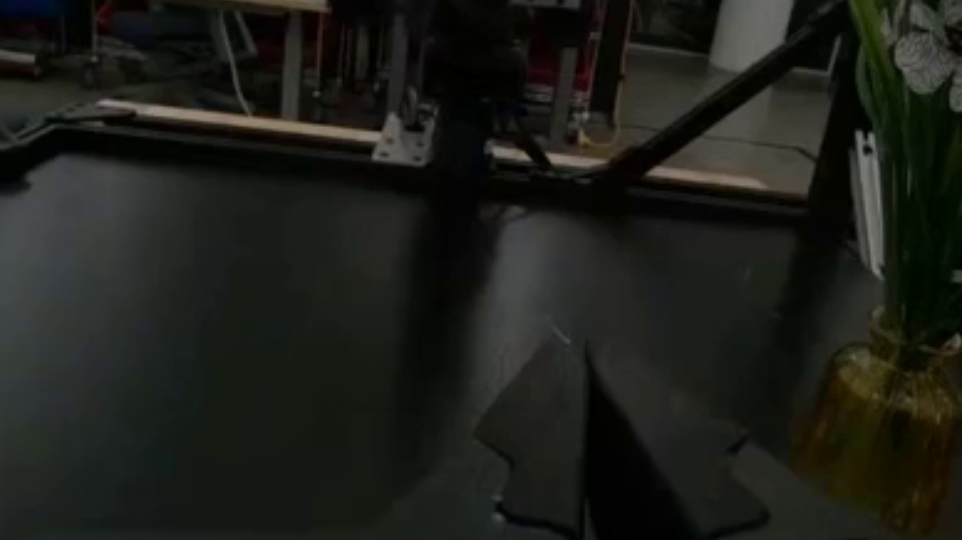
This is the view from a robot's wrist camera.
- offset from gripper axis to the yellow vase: 5.1 in to the right; 4.8 in down
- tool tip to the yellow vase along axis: 6.7 in
